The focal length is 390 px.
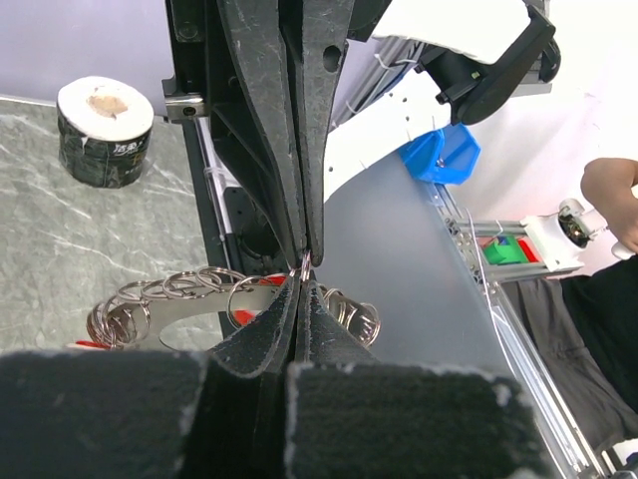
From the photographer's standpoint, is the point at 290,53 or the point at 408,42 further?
the point at 408,42

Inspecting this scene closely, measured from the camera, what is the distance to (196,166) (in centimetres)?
61.6

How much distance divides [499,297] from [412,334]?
28.7 cm

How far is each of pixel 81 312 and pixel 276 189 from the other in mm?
377

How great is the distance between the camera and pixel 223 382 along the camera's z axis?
0.041 m

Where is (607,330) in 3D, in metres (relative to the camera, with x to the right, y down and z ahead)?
(0.686, 0.210, 0.912)

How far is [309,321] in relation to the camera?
0.327 ft

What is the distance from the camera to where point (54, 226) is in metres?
0.460

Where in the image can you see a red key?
[242,315]

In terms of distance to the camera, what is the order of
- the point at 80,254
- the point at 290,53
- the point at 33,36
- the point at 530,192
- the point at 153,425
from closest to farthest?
the point at 153,425 < the point at 290,53 < the point at 80,254 < the point at 33,36 < the point at 530,192

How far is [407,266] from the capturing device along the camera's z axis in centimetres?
71.9

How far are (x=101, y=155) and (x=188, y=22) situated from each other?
38.9 centimetres

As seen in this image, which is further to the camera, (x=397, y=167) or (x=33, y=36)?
(x=397, y=167)

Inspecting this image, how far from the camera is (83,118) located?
0.439m

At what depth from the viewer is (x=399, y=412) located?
0.101ft

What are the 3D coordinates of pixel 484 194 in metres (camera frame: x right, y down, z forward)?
(0.641, -0.183, 1.490)

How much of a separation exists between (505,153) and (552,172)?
25.4cm

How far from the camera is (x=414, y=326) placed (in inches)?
25.43
